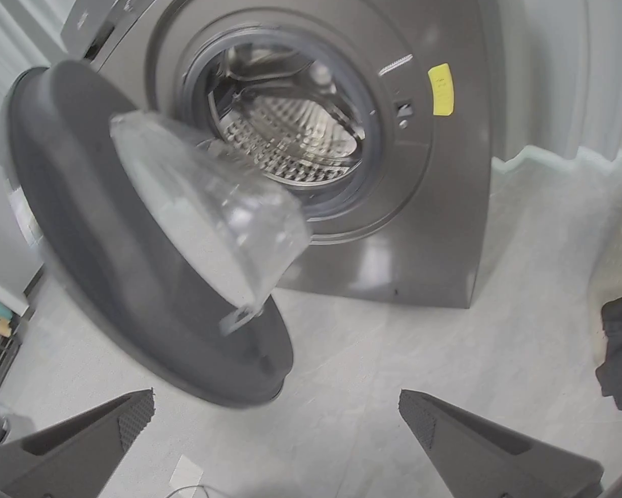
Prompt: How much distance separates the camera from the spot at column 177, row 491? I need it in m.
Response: 0.456 m

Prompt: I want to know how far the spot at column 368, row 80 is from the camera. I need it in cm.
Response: 27.2 cm

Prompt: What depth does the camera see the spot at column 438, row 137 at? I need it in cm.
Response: 29.1 cm

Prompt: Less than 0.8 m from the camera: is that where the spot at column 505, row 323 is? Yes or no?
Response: yes

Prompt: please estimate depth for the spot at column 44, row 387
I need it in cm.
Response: 91.2 cm

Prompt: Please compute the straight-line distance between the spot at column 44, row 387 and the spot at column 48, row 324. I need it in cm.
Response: 74.3 cm

